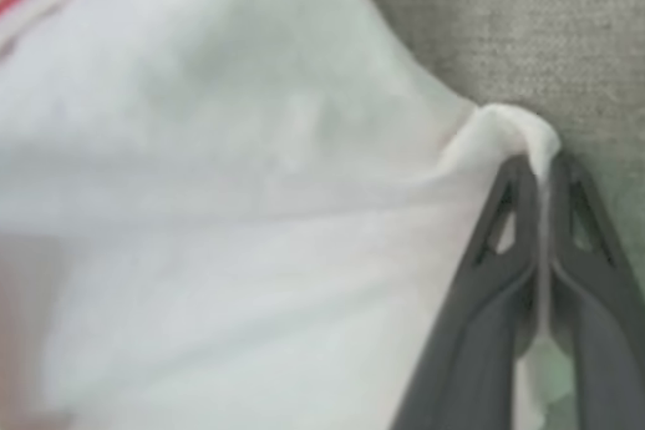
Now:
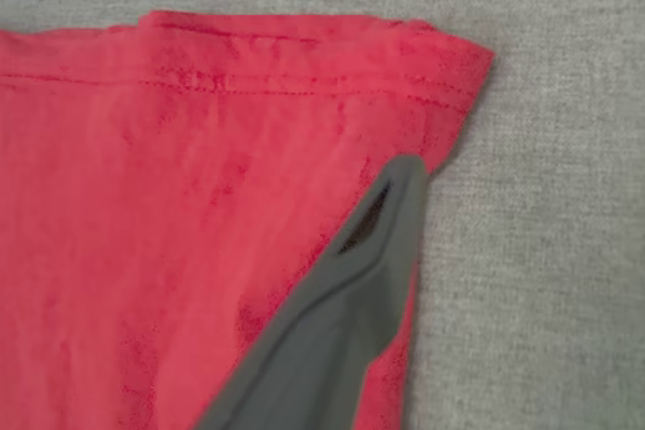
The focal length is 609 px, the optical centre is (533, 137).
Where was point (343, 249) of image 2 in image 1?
on the gripper
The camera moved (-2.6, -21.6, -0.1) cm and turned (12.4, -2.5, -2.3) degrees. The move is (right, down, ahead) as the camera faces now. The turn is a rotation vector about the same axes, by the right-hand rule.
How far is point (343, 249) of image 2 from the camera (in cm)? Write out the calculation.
Same point in image 1: it moves with the camera, so can't triangulate
Depth ≈ 8.4 cm
